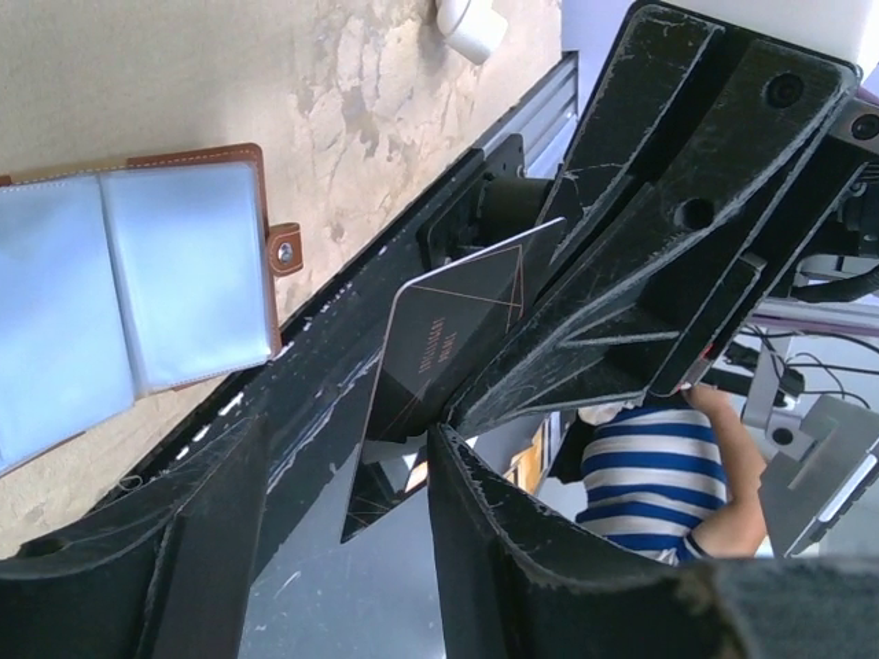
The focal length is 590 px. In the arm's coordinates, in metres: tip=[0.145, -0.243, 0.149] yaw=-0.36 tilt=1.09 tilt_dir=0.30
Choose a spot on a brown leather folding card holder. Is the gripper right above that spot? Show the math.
Brown leather folding card holder: pixel (48, 308)
Spot straight below the gripper: (347, 431)
Offset right in the picture ≈ -0.002 m
Offset up in the picture ≈ 0.015 m
Picture right, in the arm's axes = (cos(yaw), sin(yaw)) = (cos(-0.36), sin(-0.36)) = (0.936, -0.352)
Picture up, in the arm's axes = (-sin(yaw), cos(yaw)) = (0.352, 0.936)
Move = offset right × picture right + offset up × picture up = -0.002 × (0.936, -0.352) + 0.015 × (0.352, 0.936) = (0.003, 0.015) m
New position = tip + move = (0.145, -0.243) + (0.003, 0.015) = (0.148, -0.228) m
Length of the move = √(0.003² + 0.015²) = 0.015 m
Lined up (within 0.02 m)? 0.015 < 0.02, so yes
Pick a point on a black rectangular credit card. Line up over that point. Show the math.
Black rectangular credit card: pixel (445, 337)
Spot straight below the gripper: (347, 431)
Offset right in the picture ≈ 0.009 m
Offset up in the picture ≈ 0.026 m
Picture right, in the arm's axes = (cos(yaw), sin(yaw)) = (cos(-0.36), sin(-0.36)) = (0.936, -0.352)
Picture up, in the arm's axes = (-sin(yaw), cos(yaw)) = (0.352, 0.936)
Move = offset right × picture right + offset up × picture up = 0.009 × (0.936, -0.352) + 0.026 × (0.352, 0.936) = (0.018, 0.021) m
New position = tip + move = (0.145, -0.243) + (0.018, 0.021) = (0.163, -0.222) m
Length of the move = √(0.018² + 0.021²) = 0.028 m
Already lined up (within 0.02 m)? 0.028 ≥ 0.02, so no
